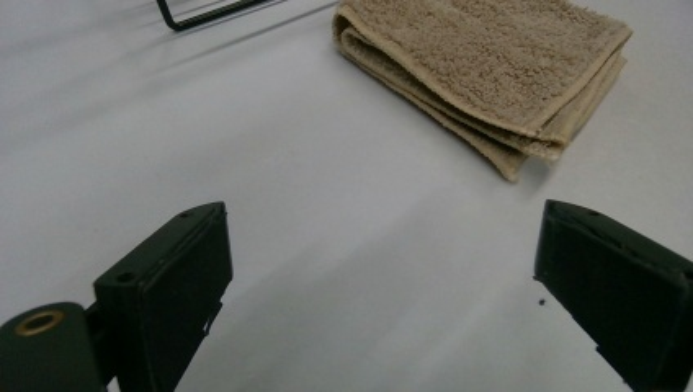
camera-to-spot at pixel 285,363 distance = 0.115 metres.
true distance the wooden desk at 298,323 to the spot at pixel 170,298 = Not in frame.
towel in view = Yes.
